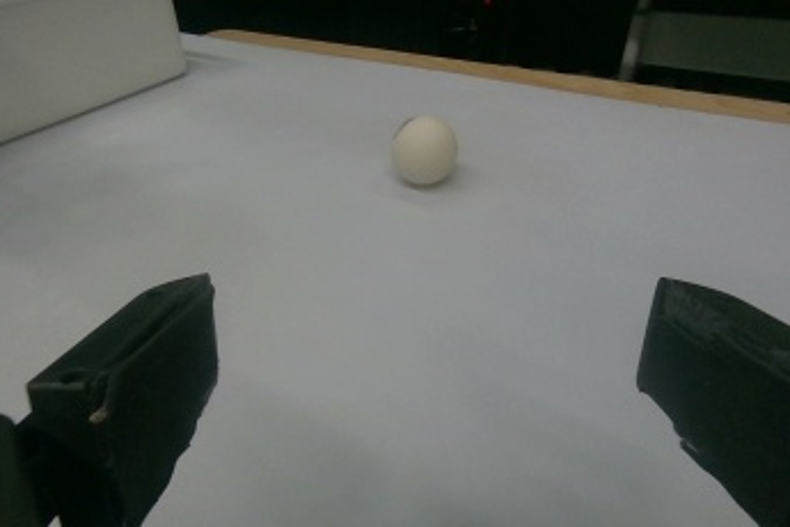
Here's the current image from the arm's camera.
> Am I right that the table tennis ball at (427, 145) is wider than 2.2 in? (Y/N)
N
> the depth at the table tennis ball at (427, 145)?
Maybe 0.280 m.
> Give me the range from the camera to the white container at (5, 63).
0.369 m from the camera.
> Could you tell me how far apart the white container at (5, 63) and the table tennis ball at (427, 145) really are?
About 0.329 m, straight-line.
